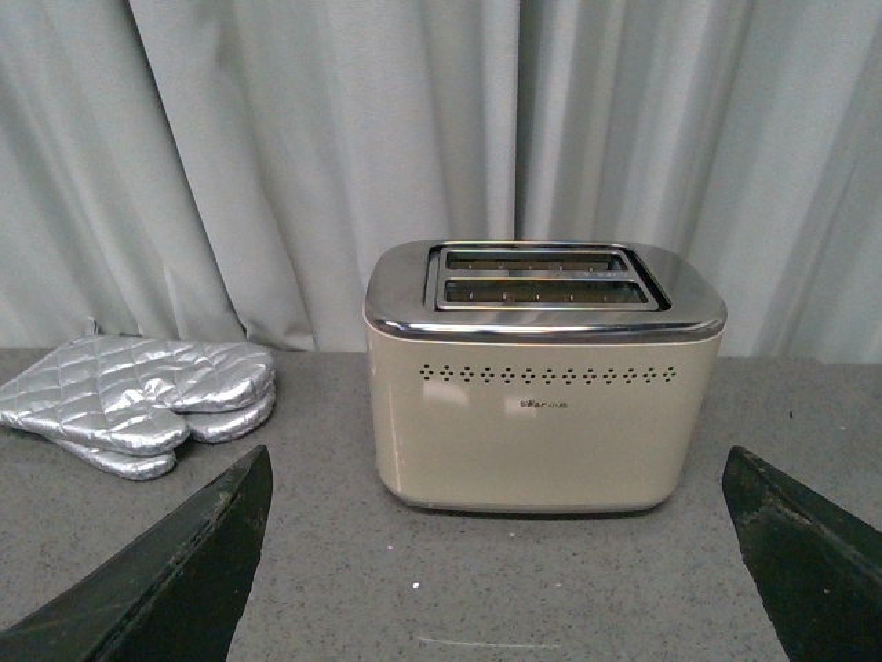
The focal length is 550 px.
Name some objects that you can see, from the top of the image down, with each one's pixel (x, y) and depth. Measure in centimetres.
- white curtain: [204, 168]; 52.9 cm
- cream toaster: [524, 377]; 35.6 cm
- silver oven mitt: [123, 406]; 50.8 cm

